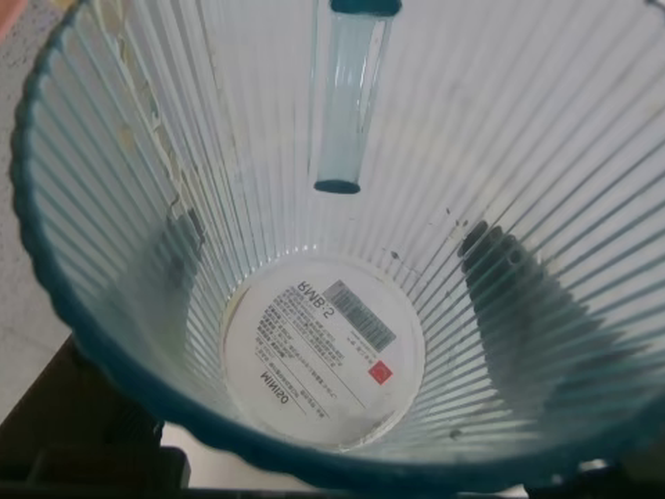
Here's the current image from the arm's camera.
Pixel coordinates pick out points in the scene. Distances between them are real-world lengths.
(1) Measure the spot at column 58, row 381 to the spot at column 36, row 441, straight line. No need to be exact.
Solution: 0.01 m
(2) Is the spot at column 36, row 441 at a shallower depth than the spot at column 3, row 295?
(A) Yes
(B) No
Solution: A
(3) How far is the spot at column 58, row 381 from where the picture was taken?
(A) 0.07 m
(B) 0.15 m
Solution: A
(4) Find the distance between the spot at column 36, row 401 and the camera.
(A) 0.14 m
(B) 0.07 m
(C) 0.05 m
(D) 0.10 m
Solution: B
